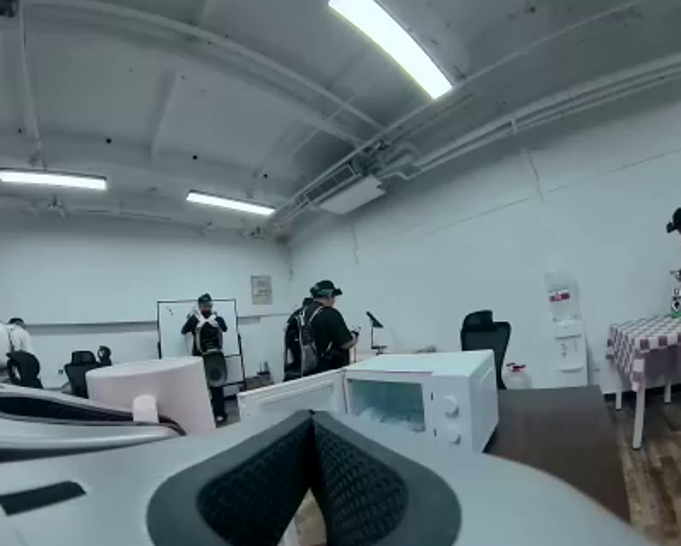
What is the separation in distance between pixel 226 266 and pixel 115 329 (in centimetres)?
209.4

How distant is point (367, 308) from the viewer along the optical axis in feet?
12.639

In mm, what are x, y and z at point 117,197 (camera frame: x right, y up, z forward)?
(-3138, 1135, 2878)

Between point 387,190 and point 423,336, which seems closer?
point 423,336

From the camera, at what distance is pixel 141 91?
1.813m

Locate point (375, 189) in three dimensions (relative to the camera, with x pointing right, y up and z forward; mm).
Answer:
(471, 1115, 3375)

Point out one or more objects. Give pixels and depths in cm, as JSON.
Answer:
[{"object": "microwave", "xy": [426, 399], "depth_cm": 63.2}, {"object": "cup", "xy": [149, 389], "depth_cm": 11.9}]

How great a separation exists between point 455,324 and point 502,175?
1782mm

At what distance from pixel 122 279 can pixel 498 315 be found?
16.471 feet

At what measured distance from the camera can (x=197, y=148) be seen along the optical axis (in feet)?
9.198

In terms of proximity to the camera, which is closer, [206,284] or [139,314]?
[139,314]

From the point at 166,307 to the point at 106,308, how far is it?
3.169ft

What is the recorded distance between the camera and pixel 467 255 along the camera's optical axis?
9.446 ft

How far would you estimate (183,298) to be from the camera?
146.29 inches

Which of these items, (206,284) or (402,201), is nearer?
(402,201)

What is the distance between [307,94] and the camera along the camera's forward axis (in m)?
2.495

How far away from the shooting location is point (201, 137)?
2663mm

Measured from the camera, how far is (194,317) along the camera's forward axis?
2959 millimetres
